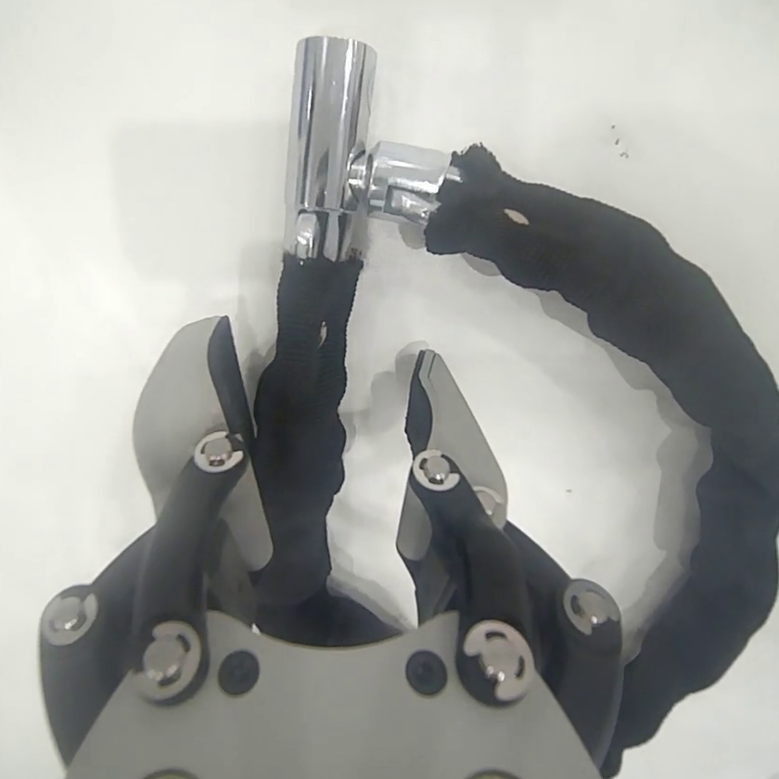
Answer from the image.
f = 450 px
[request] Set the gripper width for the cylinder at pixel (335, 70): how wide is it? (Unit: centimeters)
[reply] 1.7 centimeters
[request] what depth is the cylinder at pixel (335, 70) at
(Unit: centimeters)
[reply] 8.9 centimeters
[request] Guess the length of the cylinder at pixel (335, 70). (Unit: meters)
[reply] 0.044 meters
